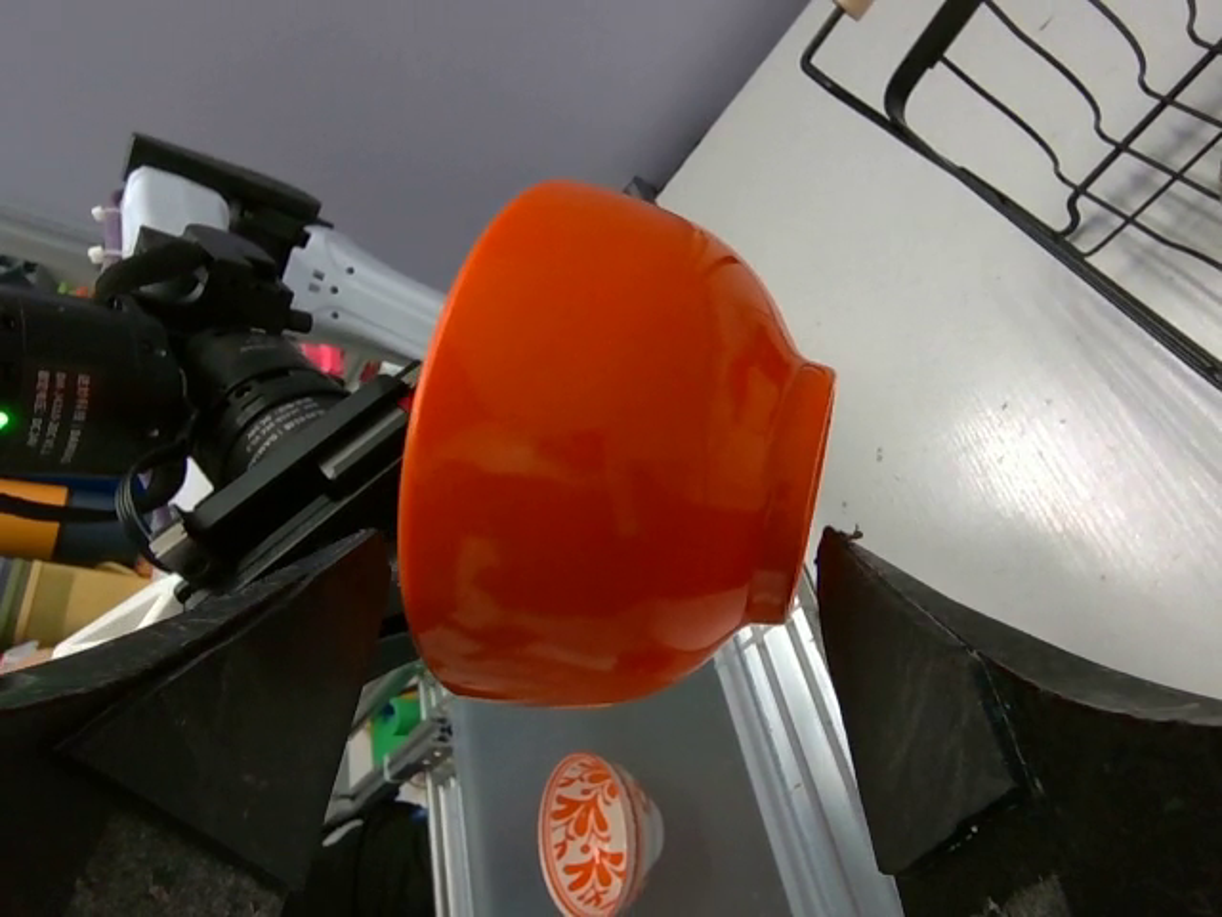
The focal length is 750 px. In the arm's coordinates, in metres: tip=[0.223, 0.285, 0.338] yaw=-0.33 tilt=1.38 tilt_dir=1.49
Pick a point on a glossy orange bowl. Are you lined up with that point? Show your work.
Glossy orange bowl: at (621, 415)
Where the gripper would land if lowered straight down: (1188, 662)
Error right in the image ≈ 0.033 m, ignoring height (the point only appears left of the landing spot because of the viewpoint)
Error up in the image ≈ 0.010 m
Image right, in the arm's axes = (cos(yaw), sin(yaw)) = (cos(-0.33), sin(-0.33)) = (0.946, -0.324)
Image up, in the arm's axes = (-sin(yaw), cos(yaw)) = (0.324, 0.946)
Move = error right × image right + error up × image up = 0.033 × (0.946, -0.324) + 0.010 × (0.324, 0.946) = (0.034, -0.001) m
New position = tip + move = (0.223, 0.285) + (0.034, -0.001) = (0.257, 0.284) m
Length of the move = √(0.034² + (-0.001)²) = 0.034 m
Lined up (within 0.02 m)? 0.034 ≥ 0.02, so no
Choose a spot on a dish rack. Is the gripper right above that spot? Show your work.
Dish rack: at (1148, 125)
Where the gripper would land if lowered straight down: (1188, 662)
Error right in the image ≈ 0.049 m, ignoring height (the point only appears left of the landing spot because of the viewpoint)
Error up in the image ≈ 0.266 m
Image right, in the arm's axes = (cos(yaw), sin(yaw)) = (cos(-0.33), sin(-0.33)) = (0.946, -0.324)
Image up, in the arm's axes = (-sin(yaw), cos(yaw)) = (0.324, 0.946)
Move = error right × image right + error up × image up = 0.049 × (0.946, -0.324) + 0.266 × (0.324, 0.946) = (0.133, 0.236) m
New position = tip + move = (0.223, 0.285) + (0.133, 0.236) = (0.356, 0.521) m
Length of the move = √(0.133² + 0.236²) = 0.271 m
Lined up (within 0.02 m)? 0.271 ≥ 0.02, so no
